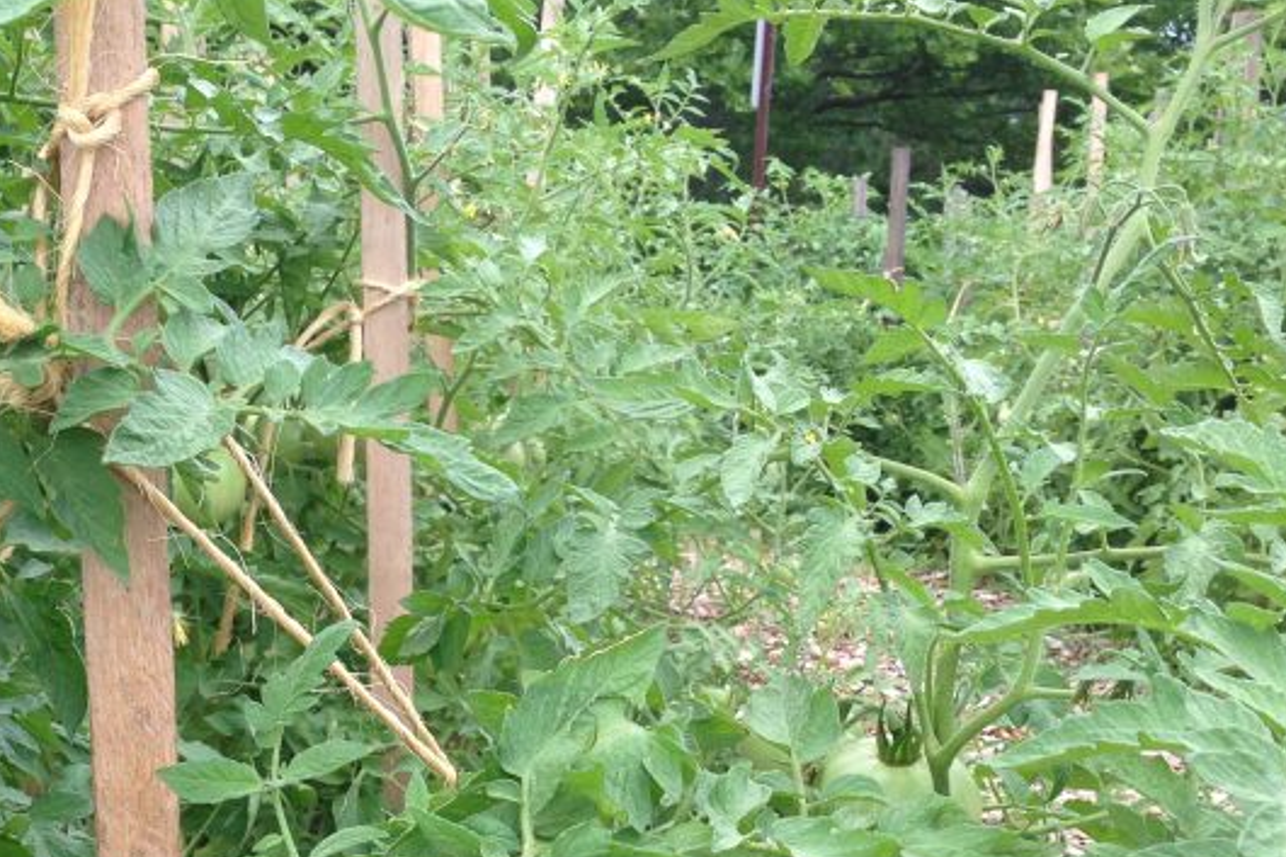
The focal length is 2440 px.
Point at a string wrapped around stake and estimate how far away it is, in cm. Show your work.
Location: (297, 630)
Opposite edges: (117, 469), (454, 778)
Apparent size = √((454 - 117)² + (778 - 469)²) = 457 px
Physical size ≈ 20.3 cm
Distance = focal length · physical size / apparent size = 2440 · 20.3 / 457 = 108.4 cm
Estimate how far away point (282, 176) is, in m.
1.462
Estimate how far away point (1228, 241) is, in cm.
402.3
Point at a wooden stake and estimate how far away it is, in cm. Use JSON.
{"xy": [384, 260], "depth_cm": 132.0}
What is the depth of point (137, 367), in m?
0.982
